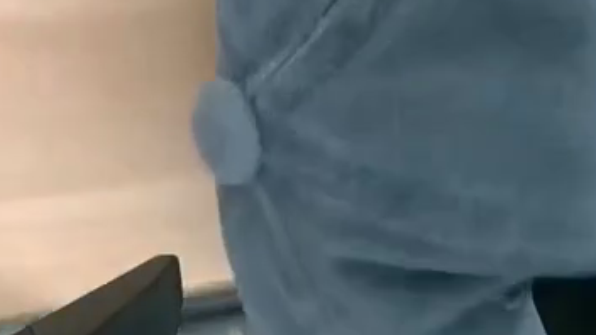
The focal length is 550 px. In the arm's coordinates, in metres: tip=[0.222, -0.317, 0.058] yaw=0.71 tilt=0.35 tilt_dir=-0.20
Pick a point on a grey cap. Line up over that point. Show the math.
Grey cap: pixel (500, 119)
Spot straight below the gripper: (351, 270)
Error right in the picture ≈ 0.018 m
Error up in the picture ≈ 0.039 m
Picture right, in the arm's axes = (cos(yaw), sin(yaw)) = (cos(0.71), sin(0.71)) = (0.758, 0.652)
Picture up, in the arm's axes = (-sin(yaw), cos(yaw)) = (-0.652, 0.758)
Move = error right × picture right + error up × picture up = 0.018 × (0.758, 0.652) + 0.039 × (-0.652, 0.758) = (-0.012, 0.041) m
New position = tip + move = (0.222, -0.317) + (-0.012, 0.041) = (0.210, -0.276) m
Length of the move = √((-0.012)² + 0.041²) = 0.043 m
Lined up already (within 0.02 m)? 0.043 ≥ 0.02, so no
